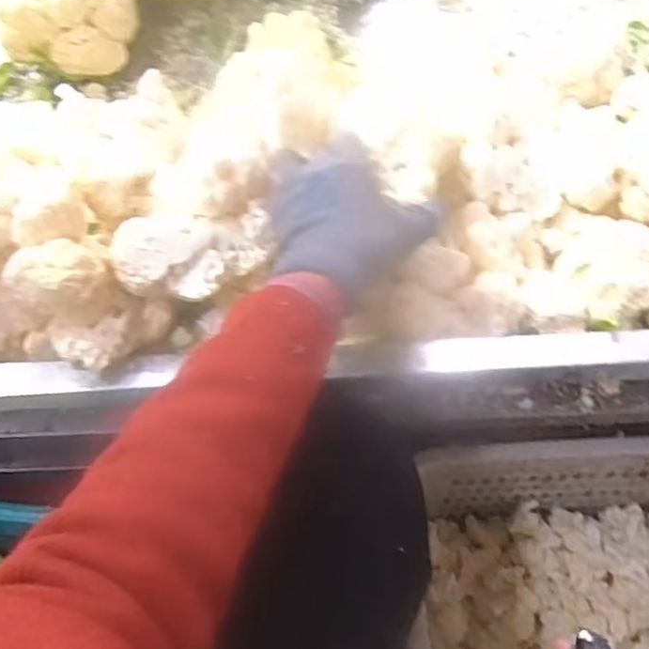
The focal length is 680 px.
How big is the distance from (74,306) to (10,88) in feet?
1.394

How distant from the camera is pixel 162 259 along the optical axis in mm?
502

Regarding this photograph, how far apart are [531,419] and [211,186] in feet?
1.048

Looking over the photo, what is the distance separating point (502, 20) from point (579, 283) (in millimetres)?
393

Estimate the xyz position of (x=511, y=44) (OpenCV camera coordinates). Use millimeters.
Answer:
(207, -308, 759)

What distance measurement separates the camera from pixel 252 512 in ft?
1.160

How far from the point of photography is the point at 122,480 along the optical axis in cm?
31.6

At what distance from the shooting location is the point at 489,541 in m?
0.790

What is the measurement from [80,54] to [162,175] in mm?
247

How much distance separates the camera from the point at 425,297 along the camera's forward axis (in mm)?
523

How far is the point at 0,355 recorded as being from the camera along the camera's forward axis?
0.528 metres

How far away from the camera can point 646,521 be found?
822 millimetres

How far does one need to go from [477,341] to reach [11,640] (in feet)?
1.227

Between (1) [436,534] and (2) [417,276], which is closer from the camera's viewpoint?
(2) [417,276]

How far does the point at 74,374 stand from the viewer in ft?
1.666

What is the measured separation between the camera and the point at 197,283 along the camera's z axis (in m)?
0.509

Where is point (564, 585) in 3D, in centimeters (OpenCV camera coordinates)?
(27.0, 29.6, 75.2)

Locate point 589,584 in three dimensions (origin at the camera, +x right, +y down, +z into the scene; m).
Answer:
(0.301, 0.297, 0.759)

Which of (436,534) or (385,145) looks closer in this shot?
(385,145)

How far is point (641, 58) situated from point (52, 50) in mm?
638
